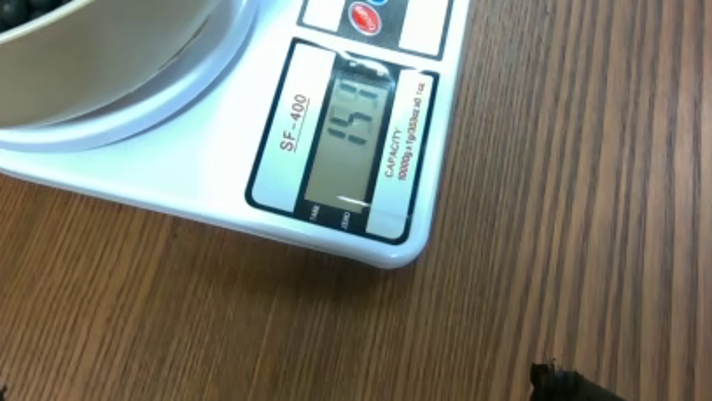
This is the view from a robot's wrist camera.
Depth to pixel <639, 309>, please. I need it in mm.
approx. 204 millimeters

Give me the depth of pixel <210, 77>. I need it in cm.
approx. 20 centimeters

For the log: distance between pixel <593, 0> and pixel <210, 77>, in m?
approx. 0.16 meters

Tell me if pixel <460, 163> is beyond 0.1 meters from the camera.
yes

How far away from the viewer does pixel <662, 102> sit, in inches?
approx. 9 inches

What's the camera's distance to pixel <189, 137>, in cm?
approx. 19 centimeters

